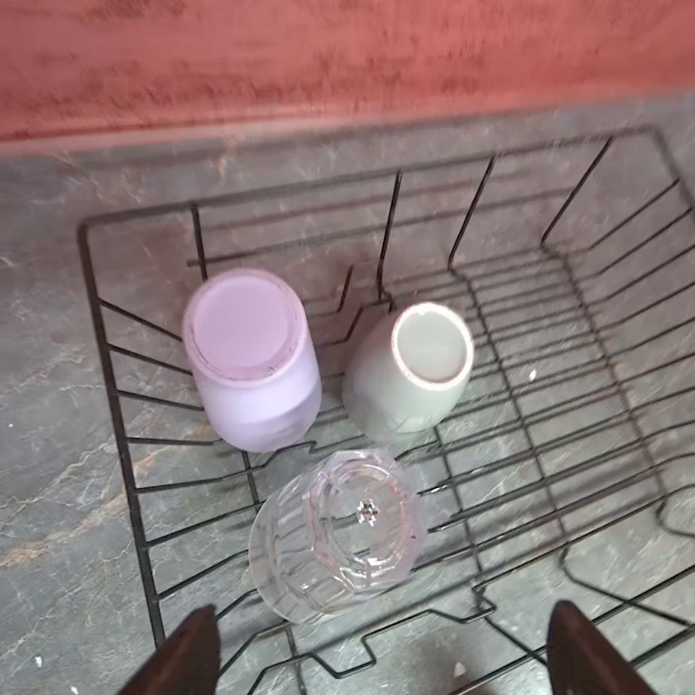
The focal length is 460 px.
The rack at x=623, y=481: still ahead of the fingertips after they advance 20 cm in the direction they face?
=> yes
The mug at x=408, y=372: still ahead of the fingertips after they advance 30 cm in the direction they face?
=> no
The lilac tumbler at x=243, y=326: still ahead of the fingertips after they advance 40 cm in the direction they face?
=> no
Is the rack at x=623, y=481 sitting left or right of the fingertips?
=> right
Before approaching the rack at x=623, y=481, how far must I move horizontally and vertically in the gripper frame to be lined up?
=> 22.3 cm to the right, 19.6 cm down
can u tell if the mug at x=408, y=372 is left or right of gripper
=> right
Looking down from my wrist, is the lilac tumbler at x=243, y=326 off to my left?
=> yes
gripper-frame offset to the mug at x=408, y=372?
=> 1.5 cm to the right, 3.8 cm down, 17.6 cm forward
